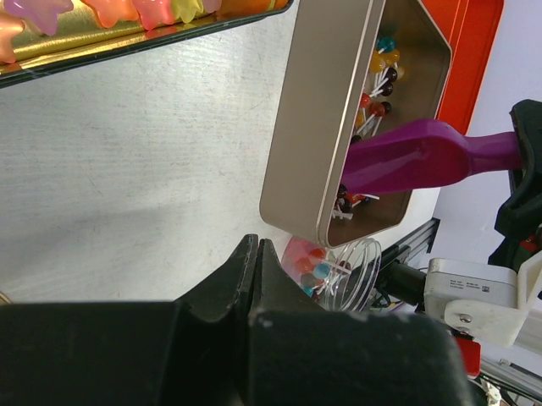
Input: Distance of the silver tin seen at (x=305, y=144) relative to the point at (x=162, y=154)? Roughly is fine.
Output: 4in
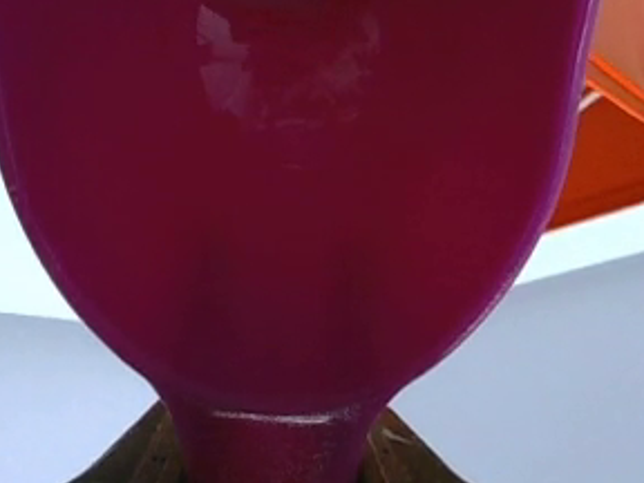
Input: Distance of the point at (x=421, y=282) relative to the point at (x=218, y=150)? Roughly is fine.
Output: 1in
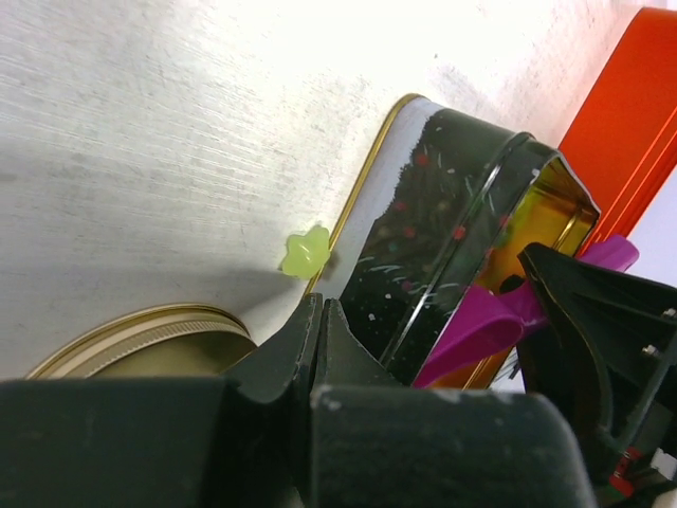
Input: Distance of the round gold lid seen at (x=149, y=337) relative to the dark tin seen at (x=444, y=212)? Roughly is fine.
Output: 4in
